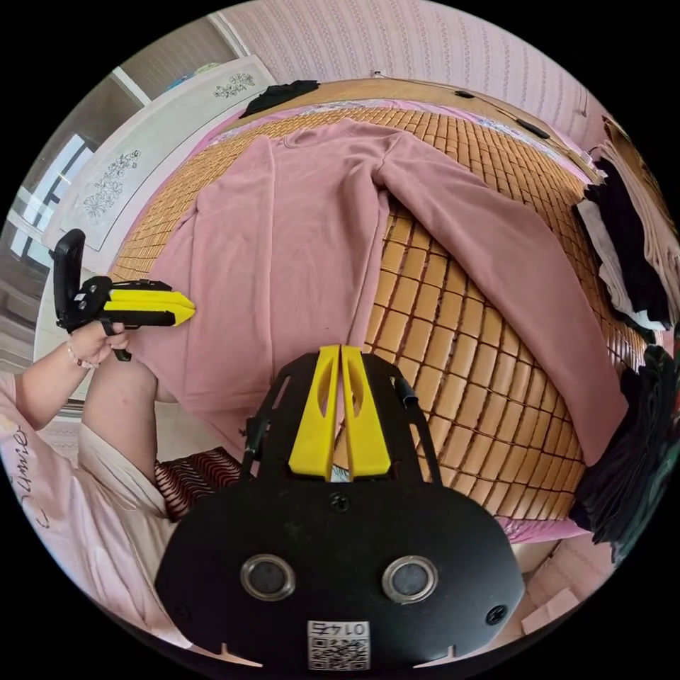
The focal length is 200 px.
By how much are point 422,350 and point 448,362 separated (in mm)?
30

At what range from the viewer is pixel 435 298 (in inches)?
7.82

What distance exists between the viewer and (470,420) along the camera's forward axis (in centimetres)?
16.7

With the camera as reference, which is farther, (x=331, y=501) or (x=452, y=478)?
(x=452, y=478)

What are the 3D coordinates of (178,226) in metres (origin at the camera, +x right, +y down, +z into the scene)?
(-0.348, -0.256, 0.293)

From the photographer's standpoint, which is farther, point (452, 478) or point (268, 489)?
point (452, 478)

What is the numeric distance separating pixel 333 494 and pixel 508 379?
0.699 ft

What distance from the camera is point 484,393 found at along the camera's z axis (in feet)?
0.553

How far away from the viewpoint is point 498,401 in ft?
0.533

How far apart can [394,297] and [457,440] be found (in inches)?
6.49

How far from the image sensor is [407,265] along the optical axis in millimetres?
213

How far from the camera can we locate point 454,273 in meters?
0.199

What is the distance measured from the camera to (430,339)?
0.629 ft

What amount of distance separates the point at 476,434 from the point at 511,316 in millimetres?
132

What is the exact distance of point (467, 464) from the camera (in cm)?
15.8

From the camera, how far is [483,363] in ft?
0.573

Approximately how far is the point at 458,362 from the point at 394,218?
0.196m

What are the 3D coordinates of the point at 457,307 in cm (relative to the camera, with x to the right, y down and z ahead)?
(12.7, -4.2, 19.1)

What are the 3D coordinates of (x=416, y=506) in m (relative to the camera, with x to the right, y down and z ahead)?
(0.021, 0.044, 0.042)

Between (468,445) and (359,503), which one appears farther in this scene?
(468,445)

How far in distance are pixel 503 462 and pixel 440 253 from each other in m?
0.248
